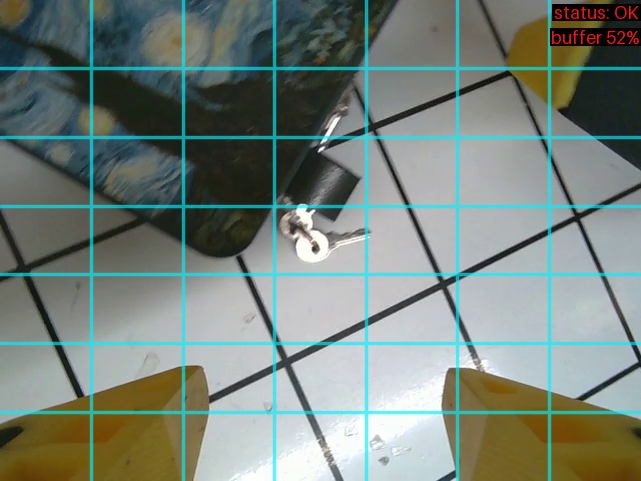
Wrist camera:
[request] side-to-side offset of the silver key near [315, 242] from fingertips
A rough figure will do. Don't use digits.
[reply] left four millimetres
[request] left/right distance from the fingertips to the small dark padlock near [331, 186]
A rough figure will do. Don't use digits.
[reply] right five millimetres
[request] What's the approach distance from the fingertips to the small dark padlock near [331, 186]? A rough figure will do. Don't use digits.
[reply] one hundred thirty-nine millimetres
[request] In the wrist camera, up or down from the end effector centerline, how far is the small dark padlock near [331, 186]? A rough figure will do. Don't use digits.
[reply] up three millimetres
